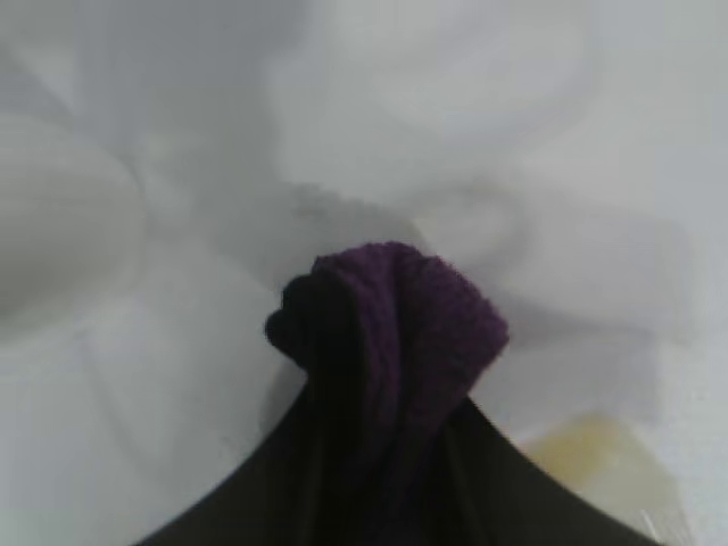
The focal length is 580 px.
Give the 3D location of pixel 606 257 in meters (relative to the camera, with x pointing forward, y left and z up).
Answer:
(0.133, -0.054, 0.001)

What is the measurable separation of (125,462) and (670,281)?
0.145m

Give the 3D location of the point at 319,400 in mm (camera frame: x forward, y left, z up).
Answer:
(101, 8, -24)

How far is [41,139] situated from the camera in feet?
0.541

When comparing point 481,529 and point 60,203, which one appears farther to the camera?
point 60,203

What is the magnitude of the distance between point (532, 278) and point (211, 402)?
8.9cm

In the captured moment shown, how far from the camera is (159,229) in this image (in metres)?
0.158

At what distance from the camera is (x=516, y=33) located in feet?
0.453

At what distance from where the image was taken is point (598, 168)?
0.134m

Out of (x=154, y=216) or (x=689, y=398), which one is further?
(x=154, y=216)

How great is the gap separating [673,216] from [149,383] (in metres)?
0.137

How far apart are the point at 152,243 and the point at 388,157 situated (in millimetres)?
68

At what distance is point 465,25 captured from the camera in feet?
0.461

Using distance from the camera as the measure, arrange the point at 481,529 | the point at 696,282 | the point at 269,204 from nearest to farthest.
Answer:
the point at 481,529
the point at 696,282
the point at 269,204

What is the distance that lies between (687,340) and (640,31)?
0.070 meters

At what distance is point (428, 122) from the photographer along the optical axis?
0.466 feet

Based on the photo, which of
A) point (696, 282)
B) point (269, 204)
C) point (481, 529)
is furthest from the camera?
point (269, 204)

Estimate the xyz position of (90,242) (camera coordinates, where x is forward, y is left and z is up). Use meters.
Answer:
(0.162, 0.077, 0.005)

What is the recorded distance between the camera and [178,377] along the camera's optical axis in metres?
0.157

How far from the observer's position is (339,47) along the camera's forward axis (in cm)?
14.7

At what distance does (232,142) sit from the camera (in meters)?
0.153

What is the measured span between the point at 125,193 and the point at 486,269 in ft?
0.323
